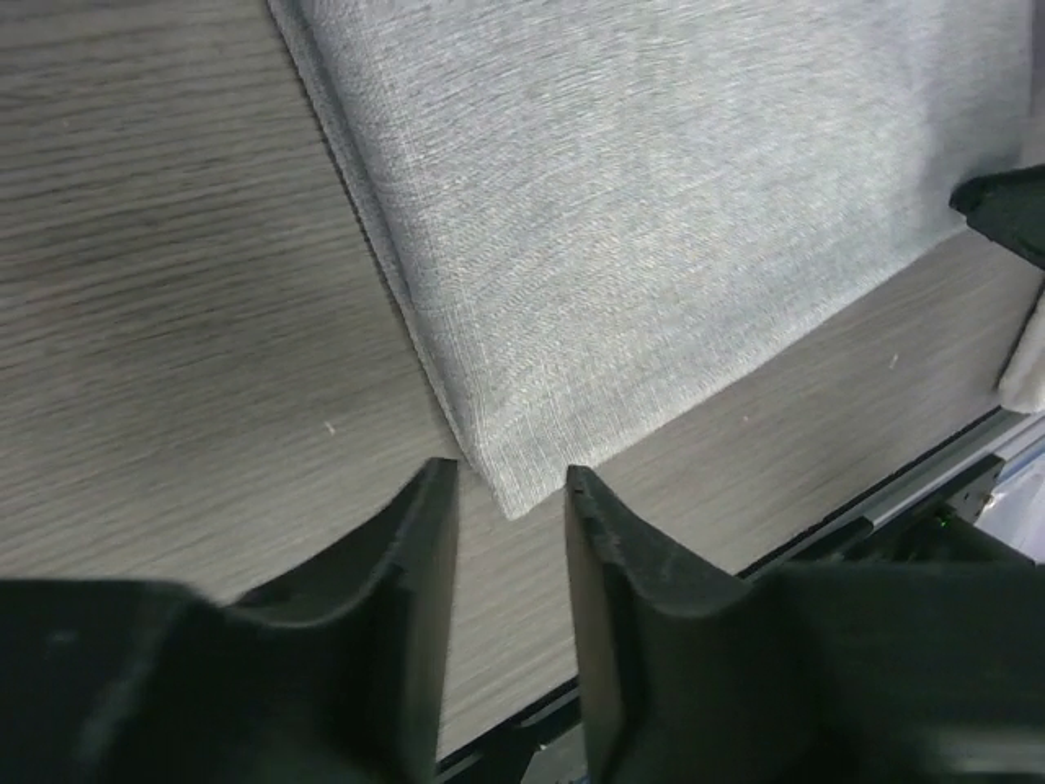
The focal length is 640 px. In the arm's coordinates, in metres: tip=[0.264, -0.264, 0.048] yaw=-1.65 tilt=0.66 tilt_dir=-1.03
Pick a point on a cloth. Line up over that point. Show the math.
Cloth: at (618, 196)
Spot straight below the gripper: (445, 412)
Offset right in the picture ≈ 0.052 m
Offset up in the picture ≈ 0.051 m
Picture right, in the arm's axes = (cos(yaw), sin(yaw)) = (cos(-1.65), sin(-1.65)) = (-0.079, -0.997)
Picture up, in the arm's axes = (-sin(yaw), cos(yaw)) = (0.997, -0.079)
Move = offset right * picture right + offset up * picture up = 0.052 * (-0.079, -0.997) + 0.051 * (0.997, -0.079) = (0.047, -0.056) m
New position = tip + move = (0.264, -0.264) + (0.047, -0.056) = (0.311, -0.320) m
Length of the move = sqrt(0.047^2 + (-0.056)^2) = 0.073 m
Lined up to begin with (within 0.02 m)? 0.073 >= 0.02, so no
